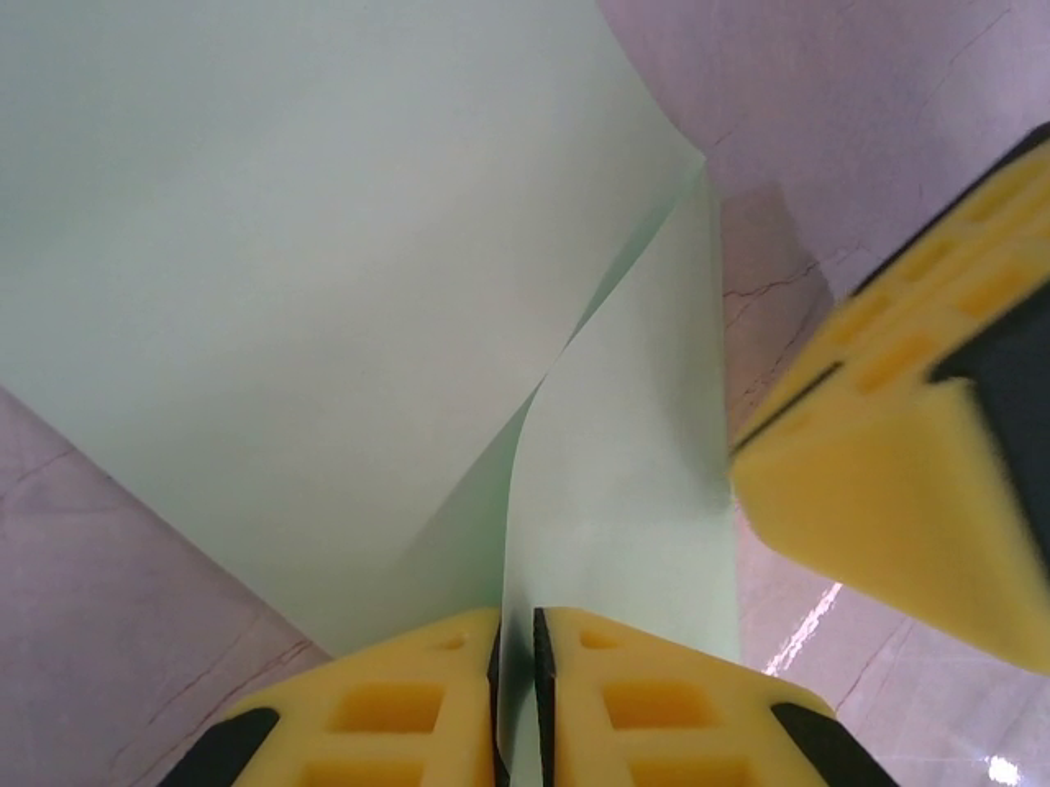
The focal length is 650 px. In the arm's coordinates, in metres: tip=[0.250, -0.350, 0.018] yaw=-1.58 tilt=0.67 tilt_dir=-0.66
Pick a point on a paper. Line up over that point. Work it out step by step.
Paper: pixel (312, 236)
Spot straight below the gripper: (517, 637)
Offset right in the picture ~ -0.030 m
Offset up in the picture ~ 0.056 m
Picture right, in the arm's axes = (cos(yaw), sin(yaw)) = (cos(-1.58), sin(-1.58)) = (-0.009, -1.000)
Picture up, in the arm's axes = (-sin(yaw), cos(yaw)) = (1.000, -0.009)
Move = offset right * picture right + offset up * picture up = -0.030 * (-0.009, -1.000) + 0.056 * (1.000, -0.009) = (0.056, 0.029) m
Target = tip + move = (0.250, -0.350) + (0.056, 0.029) = (0.306, -0.321) m
Distance to move = sqrt(0.056**2 + 0.029**2) = 0.063 m
Lined up before the move (within 0.02 m)? 0.063 >= 0.02, so no
